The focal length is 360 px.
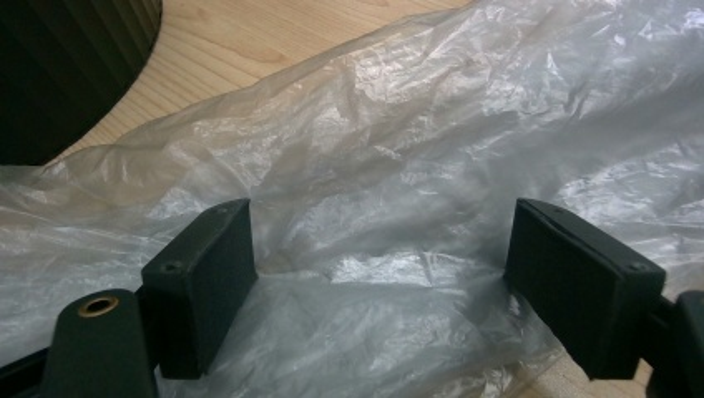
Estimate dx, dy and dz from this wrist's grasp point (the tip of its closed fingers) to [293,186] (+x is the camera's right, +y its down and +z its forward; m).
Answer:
(-0.028, -0.010, 0.004)

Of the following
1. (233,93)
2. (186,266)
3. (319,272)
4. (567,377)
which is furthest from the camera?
(233,93)

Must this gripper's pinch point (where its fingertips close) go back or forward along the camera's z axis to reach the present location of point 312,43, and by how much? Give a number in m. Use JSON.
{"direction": "forward", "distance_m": 0.043}

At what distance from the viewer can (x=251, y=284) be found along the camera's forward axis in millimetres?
90

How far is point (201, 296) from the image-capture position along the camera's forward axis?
0.063 meters

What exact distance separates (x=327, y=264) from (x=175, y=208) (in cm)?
5.1

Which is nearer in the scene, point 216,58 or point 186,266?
point 186,266

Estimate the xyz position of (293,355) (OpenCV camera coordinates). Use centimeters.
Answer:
(-1.5, 4.0, 9.1)

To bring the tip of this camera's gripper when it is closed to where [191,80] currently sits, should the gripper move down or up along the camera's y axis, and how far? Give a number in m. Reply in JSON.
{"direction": "up", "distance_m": 0.054}

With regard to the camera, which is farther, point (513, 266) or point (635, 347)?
point (513, 266)

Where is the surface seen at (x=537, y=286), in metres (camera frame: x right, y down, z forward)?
(0.040, 0.019, 0.078)

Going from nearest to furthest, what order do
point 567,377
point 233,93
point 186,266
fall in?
point 186,266, point 567,377, point 233,93

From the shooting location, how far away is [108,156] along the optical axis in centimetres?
12.6

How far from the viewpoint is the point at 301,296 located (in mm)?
100

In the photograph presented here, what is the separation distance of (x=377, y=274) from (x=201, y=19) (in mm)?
142

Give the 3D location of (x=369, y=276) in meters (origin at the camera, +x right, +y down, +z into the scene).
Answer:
(0.005, 0.023, 0.106)

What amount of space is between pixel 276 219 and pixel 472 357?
66 millimetres

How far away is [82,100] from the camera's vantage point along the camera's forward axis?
127 millimetres

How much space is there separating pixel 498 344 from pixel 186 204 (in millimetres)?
98

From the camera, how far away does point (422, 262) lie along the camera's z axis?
4.21 inches

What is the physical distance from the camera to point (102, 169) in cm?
11.9

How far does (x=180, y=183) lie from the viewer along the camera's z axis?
116 mm

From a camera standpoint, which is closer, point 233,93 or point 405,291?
point 405,291

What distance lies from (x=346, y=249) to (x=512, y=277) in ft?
0.147

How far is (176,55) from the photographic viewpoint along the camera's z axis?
0.153 metres

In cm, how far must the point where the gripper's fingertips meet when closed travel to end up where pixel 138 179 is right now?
8.0
